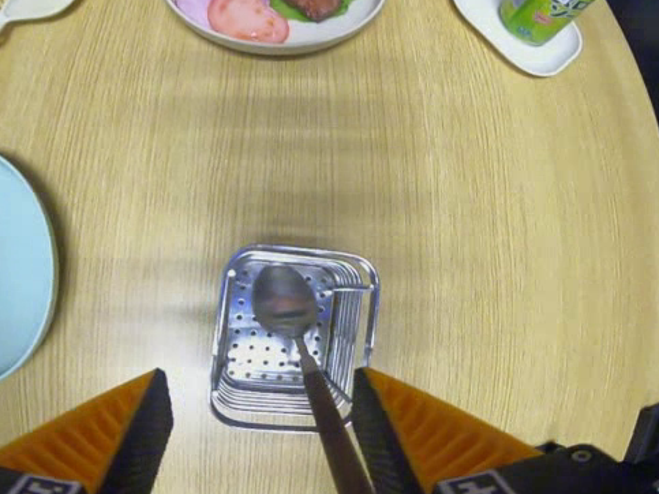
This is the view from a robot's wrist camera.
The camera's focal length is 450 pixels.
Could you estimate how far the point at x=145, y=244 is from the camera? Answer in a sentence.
The depth is 28.4 centimetres.
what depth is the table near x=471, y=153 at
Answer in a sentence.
Its depth is about 33.6 centimetres.
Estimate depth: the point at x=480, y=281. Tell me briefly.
About 32.4 centimetres from the camera.
